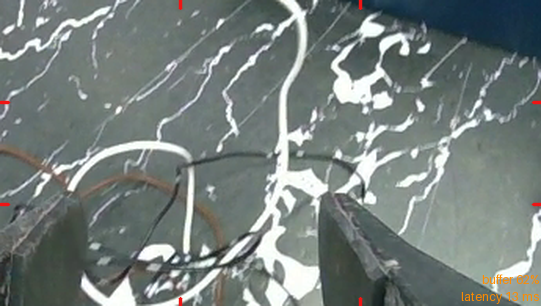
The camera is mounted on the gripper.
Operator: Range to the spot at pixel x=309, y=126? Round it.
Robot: 0.28 m
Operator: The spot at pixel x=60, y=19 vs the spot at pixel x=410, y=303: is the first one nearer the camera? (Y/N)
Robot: N
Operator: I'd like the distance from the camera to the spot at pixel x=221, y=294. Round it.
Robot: 0.26 m
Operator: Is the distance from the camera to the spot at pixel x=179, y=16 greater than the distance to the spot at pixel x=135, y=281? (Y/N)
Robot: Y
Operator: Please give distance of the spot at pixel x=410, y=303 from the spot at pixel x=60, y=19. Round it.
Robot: 0.26 m
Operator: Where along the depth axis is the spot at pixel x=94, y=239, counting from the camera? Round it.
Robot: 0.27 m
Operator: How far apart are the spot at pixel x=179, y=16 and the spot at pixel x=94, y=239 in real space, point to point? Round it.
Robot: 0.11 m
